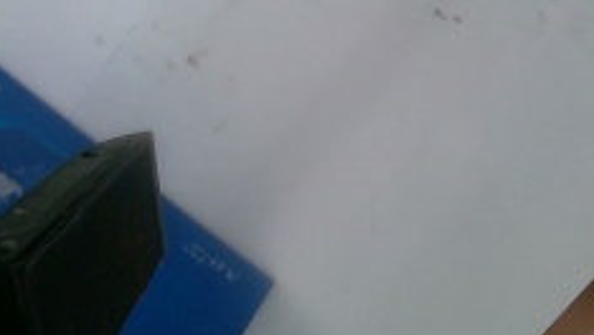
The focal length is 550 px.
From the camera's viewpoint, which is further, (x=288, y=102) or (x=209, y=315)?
(x=288, y=102)

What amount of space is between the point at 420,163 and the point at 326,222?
65 mm

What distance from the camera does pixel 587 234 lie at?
31.0cm

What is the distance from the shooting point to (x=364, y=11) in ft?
1.009

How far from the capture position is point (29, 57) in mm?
345

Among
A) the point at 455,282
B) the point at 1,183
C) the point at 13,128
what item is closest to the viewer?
the point at 1,183

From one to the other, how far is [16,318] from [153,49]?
283 mm

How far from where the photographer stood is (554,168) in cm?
30.7

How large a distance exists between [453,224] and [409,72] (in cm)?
9.3

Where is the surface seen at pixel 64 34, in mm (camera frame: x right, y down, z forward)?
(-139, -81, 338)

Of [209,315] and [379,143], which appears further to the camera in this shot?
[379,143]

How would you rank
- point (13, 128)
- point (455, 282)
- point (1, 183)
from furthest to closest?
point (455, 282) > point (13, 128) > point (1, 183)

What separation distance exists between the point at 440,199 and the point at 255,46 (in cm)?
14.0

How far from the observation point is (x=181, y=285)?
27.7cm

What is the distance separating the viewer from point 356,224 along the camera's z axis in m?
0.328

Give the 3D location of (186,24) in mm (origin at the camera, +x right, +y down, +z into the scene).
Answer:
(-64, -85, 324)

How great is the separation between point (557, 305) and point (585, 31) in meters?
0.160

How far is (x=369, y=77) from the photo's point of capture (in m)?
0.313

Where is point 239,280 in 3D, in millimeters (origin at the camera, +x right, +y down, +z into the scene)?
(-31, 62, 315)

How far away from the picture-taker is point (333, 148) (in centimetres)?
32.3

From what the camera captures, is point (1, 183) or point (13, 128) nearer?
point (1, 183)

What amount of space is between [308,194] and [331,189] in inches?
0.55

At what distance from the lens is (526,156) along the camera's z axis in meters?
0.308
